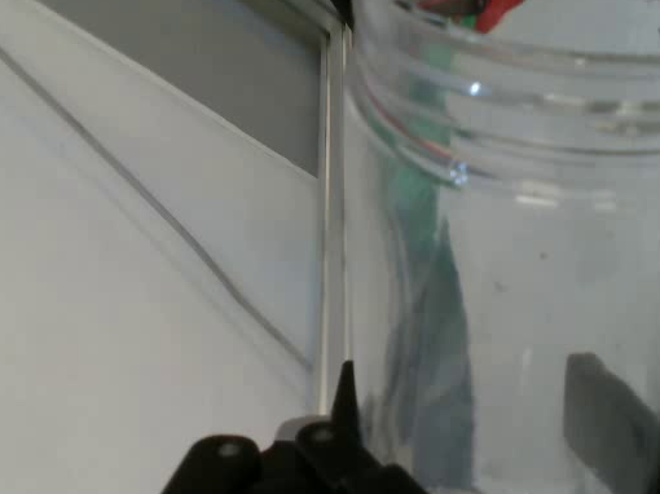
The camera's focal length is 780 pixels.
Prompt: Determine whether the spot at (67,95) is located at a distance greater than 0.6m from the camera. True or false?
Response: true

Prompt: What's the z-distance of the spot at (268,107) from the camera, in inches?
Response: The depth is 36.7in.

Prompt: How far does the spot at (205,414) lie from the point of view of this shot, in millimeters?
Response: I'd estimate 657mm.

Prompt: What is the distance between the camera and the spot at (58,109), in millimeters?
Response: It's roughly 718mm from the lens.

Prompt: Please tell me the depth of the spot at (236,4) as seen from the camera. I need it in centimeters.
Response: 100.5cm, roughly.

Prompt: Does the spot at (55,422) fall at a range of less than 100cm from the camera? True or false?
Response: true

